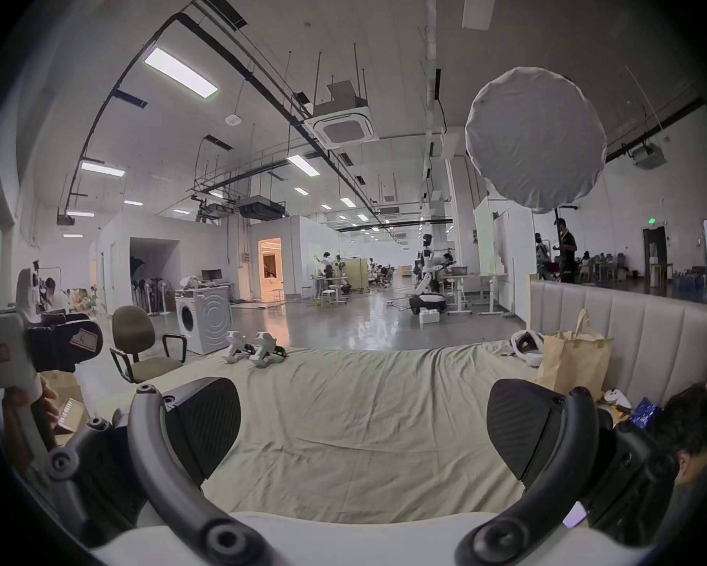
Prompt: Compute the depth of the spot at pixel (386, 299) in camera coordinates. [m]
Response: Estimated at 6.28 metres.

Prompt: Answer this for the image: the spot at pixel (323, 135) closer to the camera than the spot at pixel (289, 434)? (Y/N)
Response: N

Prompt: Tell me which of the spot at pixel (377, 338) and the spot at pixel (286, 173) sits nearer to the lens.
Response: The closer one is the spot at pixel (377, 338).

Prompt: what depth is the spot at pixel (269, 132) at
[m]
Response: About 5.18 metres from the camera.

Prompt: Camera-to-spot at pixel (384, 204) range in m?
Response: 8.06 metres.

Prompt: How far off is the spot at pixel (386, 299) from the spot at pixel (323, 135) in m?
Response: Roughly 4.50 metres in a straight line.

Prompt: Based on this photo, what's the distance between the spot at pixel (384, 204) and the spot at pixel (269, 132) in m?
Response: 4.80 metres

Prompt: Estimate the true distance between the spot at pixel (377, 338) and the spot at pixel (289, 434). [m]
Response: About 2.67 metres.

